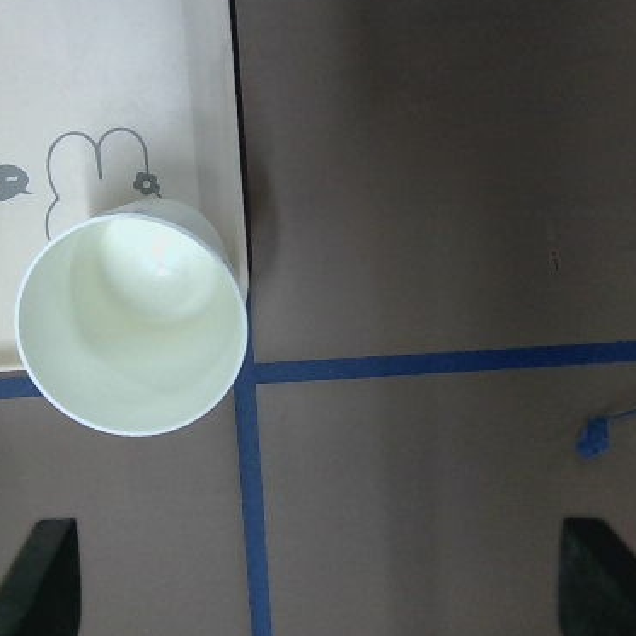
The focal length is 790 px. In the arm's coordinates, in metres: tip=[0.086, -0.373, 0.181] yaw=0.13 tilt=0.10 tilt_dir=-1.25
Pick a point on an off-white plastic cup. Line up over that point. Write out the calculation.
Off-white plastic cup: pixel (130, 314)
Spot straight below the gripper: (287, 290)
Gap right in the picture ≈ -0.069 m
Gap up in the picture ≈ -0.008 m
Picture right, in the arm's axes = (cos(yaw), sin(yaw)) = (cos(0.13), sin(0.13)) = (0.992, 0.130)
Picture up, in the arm's axes = (-sin(yaw), cos(yaw)) = (-0.130, 0.992)
Move = gap right × picture right + gap up × picture up = -0.069 × (0.992, 0.130) + (-0.008) × (-0.130, 0.992) = (-0.067, -0.017) m
New position = tip + move = (0.086, -0.373) + (-0.067, -0.017) = (0.019, -0.390) m
Length of the move = √((-0.067)² + (-0.017)²) = 0.069 m
Lined up before the move (within 0.02 m)? 0.069 ≥ 0.02, so no
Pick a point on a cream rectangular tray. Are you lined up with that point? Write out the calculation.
Cream rectangular tray: pixel (53, 80)
Spot straight below the gripper: (287, 290)
Gap right in the picture ≈ -0.093 m
Gap up in the picture ≈ 0.092 m
Picture right, in the arm's axes = (cos(yaw), sin(yaw)) = (cos(0.13), sin(0.13)) = (0.992, 0.130)
Picture up, in the arm's axes = (-sin(yaw), cos(yaw)) = (-0.130, 0.992)
Move = gap right × picture right + gap up × picture up = -0.093 × (0.992, 0.130) + 0.092 × (-0.130, 0.992) = (-0.104, 0.079) m
New position = tip + move = (0.086, -0.373) + (-0.104, 0.079) = (-0.018, -0.294) m
Length of the move = √((-0.104)² + 0.079²) = 0.131 m
Lined up (within 0.02 m)? 0.131 ≥ 0.02, so no
